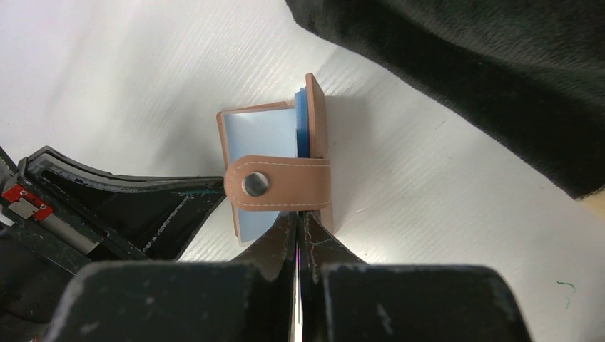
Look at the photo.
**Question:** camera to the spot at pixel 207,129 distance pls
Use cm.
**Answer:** 25.3 cm

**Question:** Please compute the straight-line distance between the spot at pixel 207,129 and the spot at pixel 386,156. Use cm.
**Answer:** 14.4 cm

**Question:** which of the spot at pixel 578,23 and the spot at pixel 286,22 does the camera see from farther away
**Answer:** the spot at pixel 286,22

